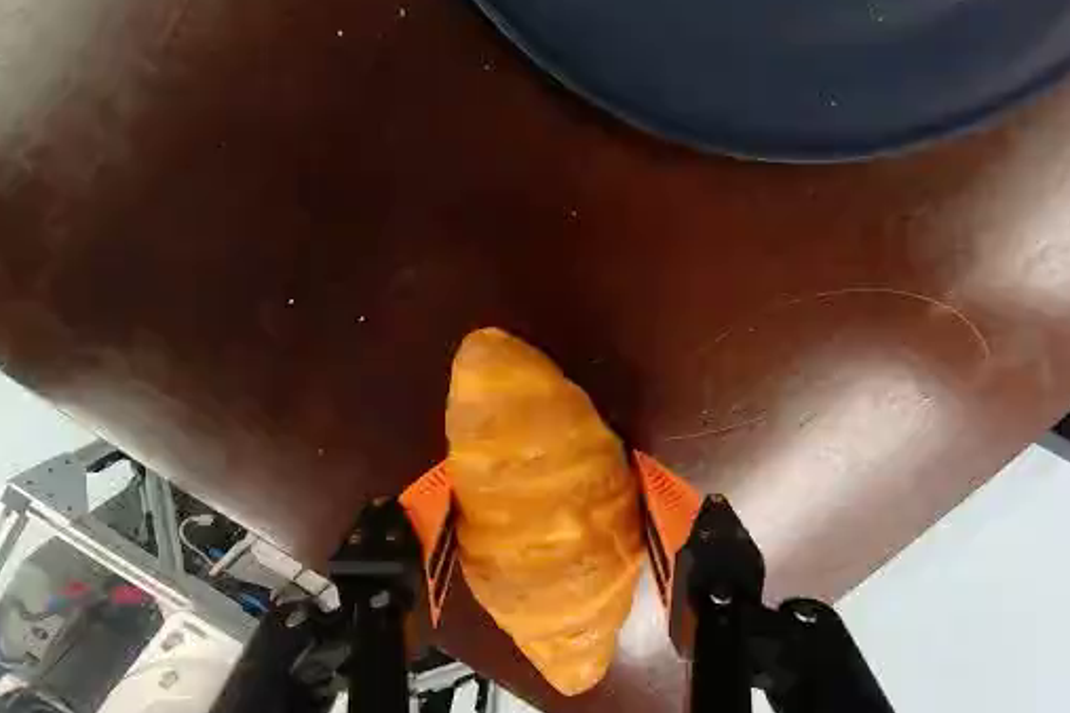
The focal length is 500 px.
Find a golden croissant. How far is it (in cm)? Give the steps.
Location: (541, 475)
Endpoints: (457, 521), (637, 498)
Size in pixels = sqrt((637 - 457)^2 + (521 - 498)^2) = 181 px
True size ≈ 5.8 cm
Distance = focal length * true size / size in pixels = 500 * 5.8 / 181 = 16.0 cm
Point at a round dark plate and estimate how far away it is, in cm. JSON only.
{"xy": [790, 15], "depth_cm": 14.2}
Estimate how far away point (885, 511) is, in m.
0.200
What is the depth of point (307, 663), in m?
0.114
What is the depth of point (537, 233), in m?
0.167
